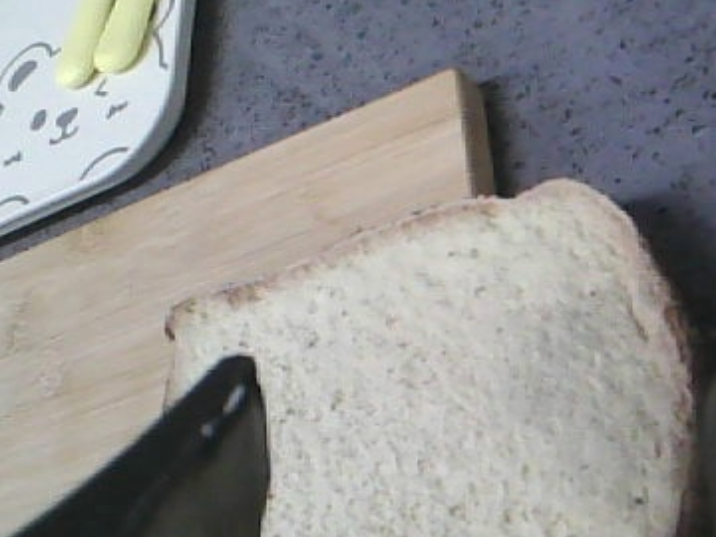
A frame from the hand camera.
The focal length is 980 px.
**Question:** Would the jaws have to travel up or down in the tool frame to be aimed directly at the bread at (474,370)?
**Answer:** Go down.

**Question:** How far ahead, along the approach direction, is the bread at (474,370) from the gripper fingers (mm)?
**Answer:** Still 89 mm.

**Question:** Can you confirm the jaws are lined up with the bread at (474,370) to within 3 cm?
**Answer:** No.

